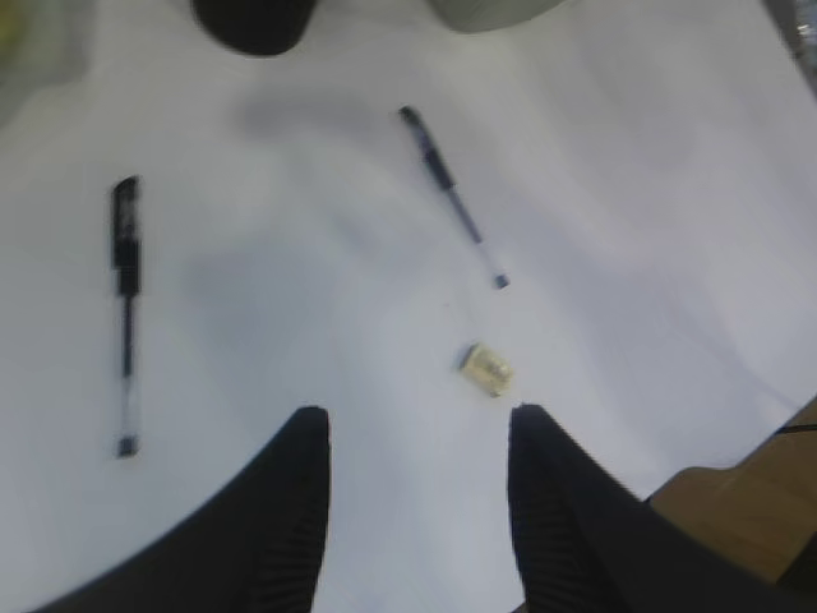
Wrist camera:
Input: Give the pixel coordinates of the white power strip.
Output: I don't see the white power strip anywhere in the frame.
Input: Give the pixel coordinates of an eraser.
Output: (487,369)
